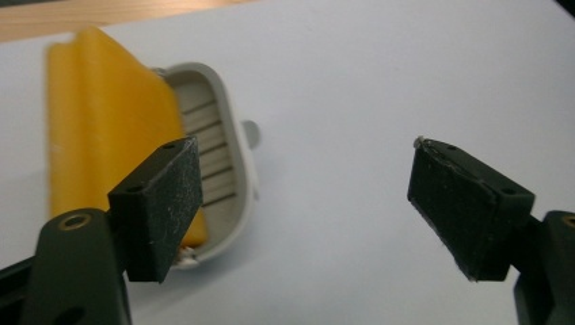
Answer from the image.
What is the distance between the camera and the spot at pixel 284,126?

10 in.

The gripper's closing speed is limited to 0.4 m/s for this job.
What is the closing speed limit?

The closing speed limit is 0.4 m/s.

Guess how far the spot at pixel 406,122 is from the lens.

11 in.

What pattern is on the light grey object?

Parallel ridges or slats

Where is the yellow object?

The yellow object is in the light grey tray.

Ranking the yellow sponge at 101,136 and the spot at pixel 343,260 by distance from the camera, which comes out farther?

The spot at pixel 343,260.

I'm trying to tell which is farther from the camera, the spot at pixel 545,168 or the spot at pixel 456,299.

The spot at pixel 545,168.

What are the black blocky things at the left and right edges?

They are the fingers of the gripper.

